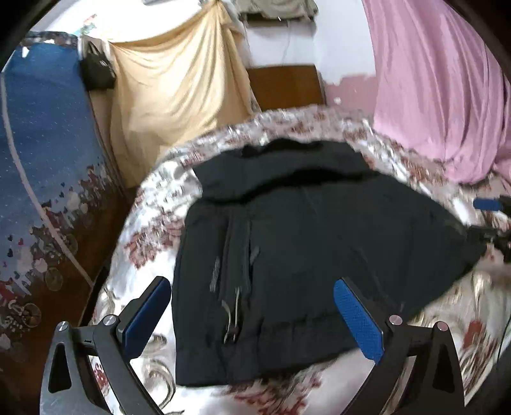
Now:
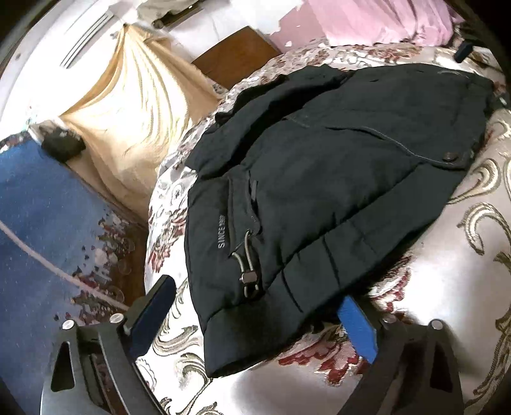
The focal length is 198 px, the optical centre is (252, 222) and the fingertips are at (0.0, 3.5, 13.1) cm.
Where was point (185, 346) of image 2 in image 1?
[155, 353]
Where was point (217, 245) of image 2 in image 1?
[208, 285]
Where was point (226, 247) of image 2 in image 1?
[216, 291]
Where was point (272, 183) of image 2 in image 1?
[271, 260]
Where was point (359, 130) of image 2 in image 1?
[354, 250]
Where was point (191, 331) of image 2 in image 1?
[160, 341]
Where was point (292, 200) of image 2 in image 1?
[281, 288]
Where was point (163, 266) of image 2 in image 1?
[145, 267]
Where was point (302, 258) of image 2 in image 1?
[276, 336]
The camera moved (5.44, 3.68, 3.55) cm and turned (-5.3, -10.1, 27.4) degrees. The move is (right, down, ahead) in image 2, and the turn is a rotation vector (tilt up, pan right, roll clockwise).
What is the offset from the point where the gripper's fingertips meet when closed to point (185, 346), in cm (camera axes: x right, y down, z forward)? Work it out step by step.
In image 1: (155, 353)
Lens distortion: too large to triangulate
Estimated depth ≈ 13.9 cm
Right of the camera ≈ -5.8 cm
Down from the camera ≈ 10.7 cm
Offset = (right, down, depth) - fingertips = (-5.8, 10.7, 13.9) - (0.0, 3.5, 13.1) = (-5.8, 7.2, 0.8) cm
Would the fingertips close on that exact spot? no
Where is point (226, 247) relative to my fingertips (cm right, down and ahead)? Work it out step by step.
In image 1: (216, 291)
Lens distortion: small
With the camera's turn undone = (216, 291) rotated by (5.3, 10.1, -27.4) degrees = (281, 272)
Parallax in x = 281 - 226 = 55 px
Pixels from centre = 281 - 252 = 29 px
Depth = (focal length * move right - pixels from centre * move ahead) / parallax = (198 * 5.44 - 29 * 3.55) / 55 = (1077.12 - 102.95) / 55 = 974.17 / 55 = 17.7 cm
Right of the camera = (x - centre x) * depth / focal length = (226 - 252) * 17.7 / 198 = -2.3 cm
Down from the camera = (y - centre y) * depth / focal length = (247 - 222) * 17.7 / 198 = 2.2 cm
Offset = (right, down, depth) - fingertips = (-2.3, 2.2, 17.7) - (0.0, 3.5, 13.1) = (-2.3, -1.3, 4.6) cm
Would the fingertips close on that exact spot? no
